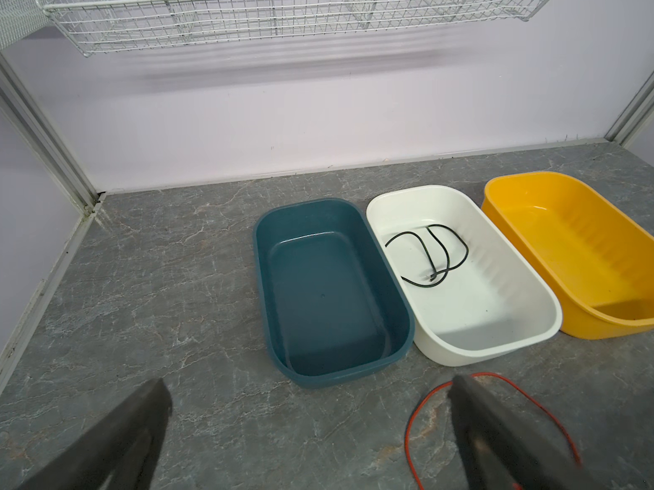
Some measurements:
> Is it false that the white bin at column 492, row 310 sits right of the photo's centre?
No.
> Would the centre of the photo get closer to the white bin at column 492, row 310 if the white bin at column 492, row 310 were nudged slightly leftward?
Yes.
